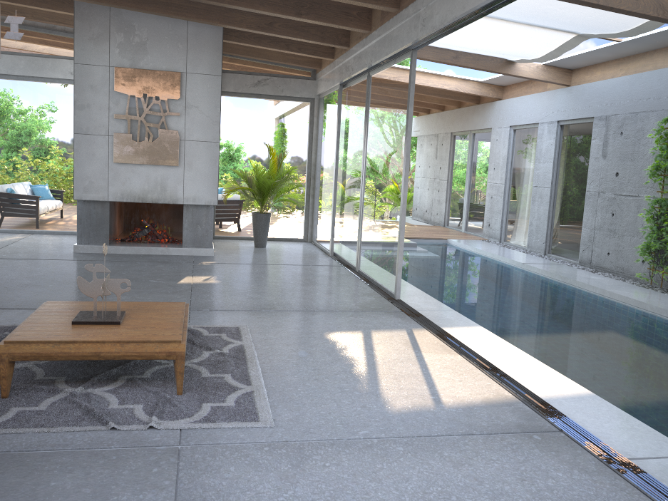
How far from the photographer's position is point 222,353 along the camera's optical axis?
4.73 metres

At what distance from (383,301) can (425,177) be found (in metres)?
11.7

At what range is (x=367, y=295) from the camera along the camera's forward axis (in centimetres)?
728

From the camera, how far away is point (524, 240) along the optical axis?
12701mm

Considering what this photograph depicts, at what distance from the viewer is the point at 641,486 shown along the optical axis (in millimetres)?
3031

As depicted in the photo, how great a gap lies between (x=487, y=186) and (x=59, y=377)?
11626mm

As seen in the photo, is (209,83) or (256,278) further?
(209,83)

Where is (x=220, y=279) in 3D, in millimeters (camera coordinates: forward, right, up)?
(7786, -1396, -351)

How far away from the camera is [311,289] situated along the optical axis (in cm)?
743

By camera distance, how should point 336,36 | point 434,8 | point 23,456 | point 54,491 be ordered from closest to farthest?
point 54,491
point 23,456
point 434,8
point 336,36

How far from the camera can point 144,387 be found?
3.95 m

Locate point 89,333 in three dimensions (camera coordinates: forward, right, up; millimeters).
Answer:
(3869, -1496, -510)

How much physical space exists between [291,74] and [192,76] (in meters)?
2.80

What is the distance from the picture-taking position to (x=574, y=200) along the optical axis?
11.0 meters

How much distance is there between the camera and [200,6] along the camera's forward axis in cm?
851

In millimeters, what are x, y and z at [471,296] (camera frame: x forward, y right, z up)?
(7904, 1720, -570)

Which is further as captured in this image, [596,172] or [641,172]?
[596,172]

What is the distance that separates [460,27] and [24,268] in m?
5.82

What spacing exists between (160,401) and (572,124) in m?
9.61

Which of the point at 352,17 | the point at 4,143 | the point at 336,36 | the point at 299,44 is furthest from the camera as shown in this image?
the point at 4,143

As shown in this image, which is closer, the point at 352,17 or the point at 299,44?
the point at 352,17

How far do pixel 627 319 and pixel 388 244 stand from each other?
9.16 ft

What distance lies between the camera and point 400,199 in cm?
706
